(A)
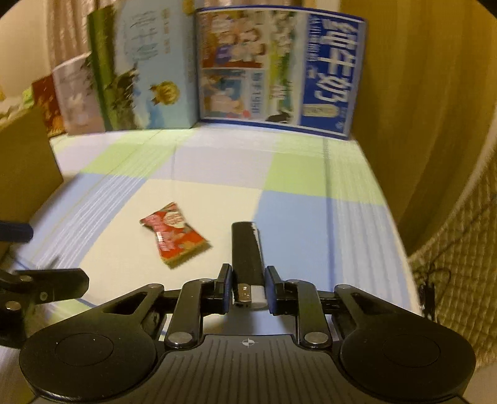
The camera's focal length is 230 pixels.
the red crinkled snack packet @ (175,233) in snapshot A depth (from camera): 0.19 metres
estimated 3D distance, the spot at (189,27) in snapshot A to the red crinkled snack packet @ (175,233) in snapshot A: 0.34 metres
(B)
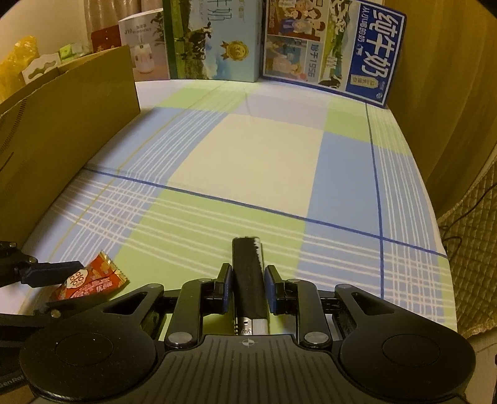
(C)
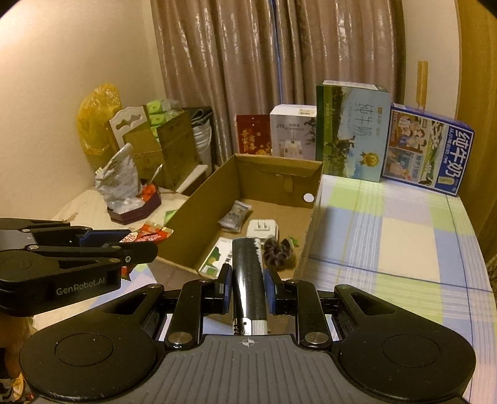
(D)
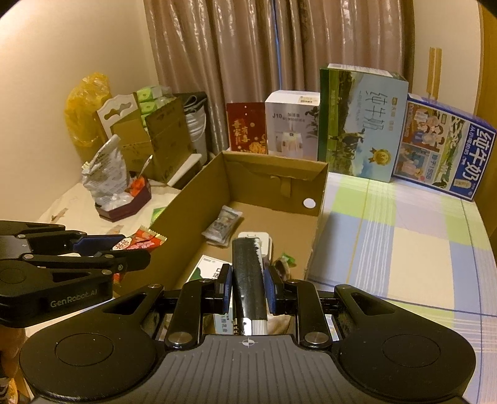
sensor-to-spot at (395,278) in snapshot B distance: 0.17 metres
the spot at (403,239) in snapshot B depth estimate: 0.19 metres
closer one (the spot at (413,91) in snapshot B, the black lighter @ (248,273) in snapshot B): the black lighter @ (248,273) in snapshot B
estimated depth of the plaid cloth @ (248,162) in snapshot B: 0.26 metres
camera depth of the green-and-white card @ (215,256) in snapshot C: 0.42 metres
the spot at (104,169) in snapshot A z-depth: 0.30 metres
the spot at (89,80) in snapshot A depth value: 0.33 metres
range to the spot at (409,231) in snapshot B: 0.20 metres
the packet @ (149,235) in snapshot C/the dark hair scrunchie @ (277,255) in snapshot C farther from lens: the dark hair scrunchie
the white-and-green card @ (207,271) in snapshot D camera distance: 0.36 metres
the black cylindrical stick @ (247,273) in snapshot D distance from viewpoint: 0.14 metres
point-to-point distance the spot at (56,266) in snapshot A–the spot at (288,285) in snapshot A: 0.22 metres
